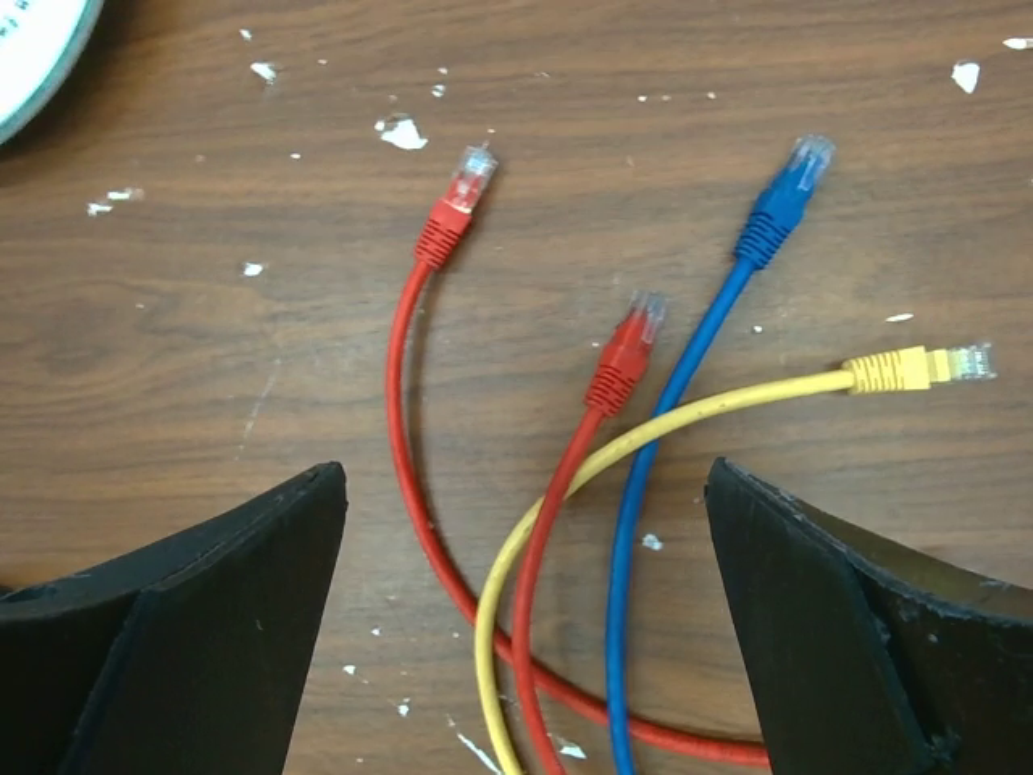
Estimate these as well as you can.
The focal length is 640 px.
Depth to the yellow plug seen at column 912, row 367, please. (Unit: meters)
Somewhere near 0.20 m.

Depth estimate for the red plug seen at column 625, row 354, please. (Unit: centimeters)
About 21 cm.

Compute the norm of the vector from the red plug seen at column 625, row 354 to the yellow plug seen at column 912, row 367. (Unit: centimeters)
Best guess: 9 cm.

